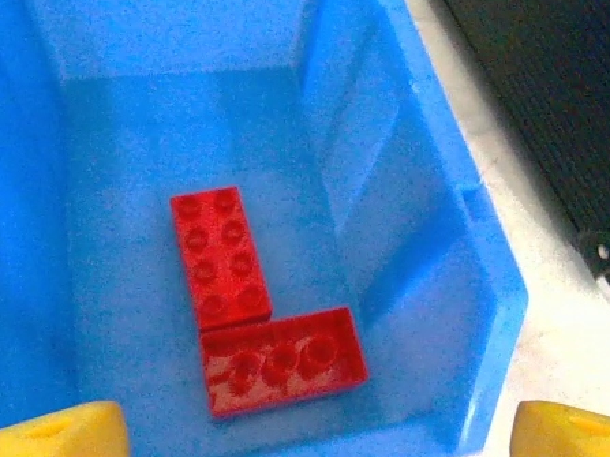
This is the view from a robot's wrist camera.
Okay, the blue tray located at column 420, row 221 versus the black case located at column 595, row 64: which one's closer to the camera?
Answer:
The blue tray.
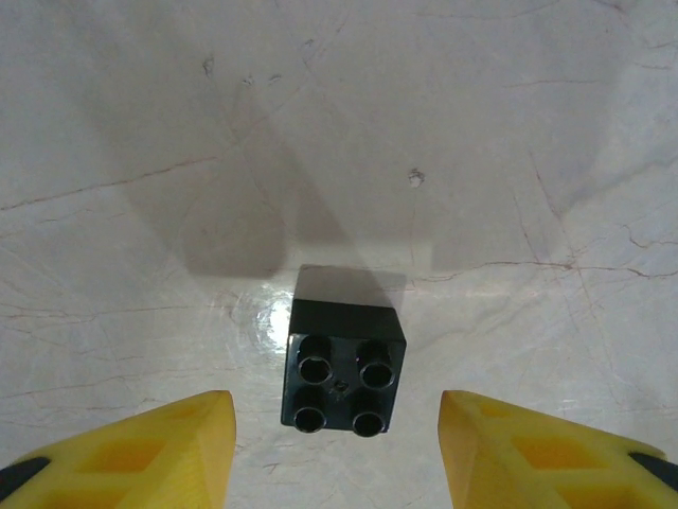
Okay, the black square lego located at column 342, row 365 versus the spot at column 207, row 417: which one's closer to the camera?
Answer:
The spot at column 207, row 417.
